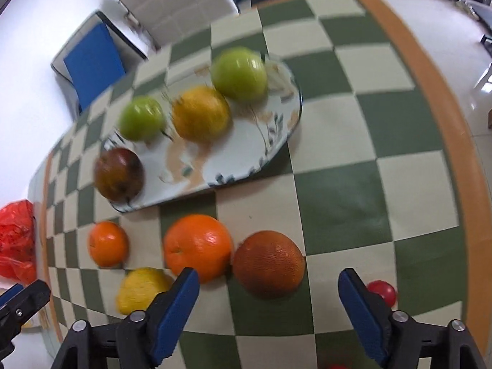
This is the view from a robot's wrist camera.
Prompt: Putting the red apple @ <118, 173> into the spot the yellow-orange citrus @ <200, 113> currently occupies means moving it which way in the image, right or left?
Response: Right.

Prompt: Starting at the red apple @ <118, 173> in the picture, which direction, right or left, leads horizontally to the dark brownish orange @ <267, 263>?
Response: Right.

Prompt: Reading the image from its top edge downward, does the yellow-orange citrus @ <200, 113> come before the dark brownish orange @ <267, 263>?
Response: Yes.

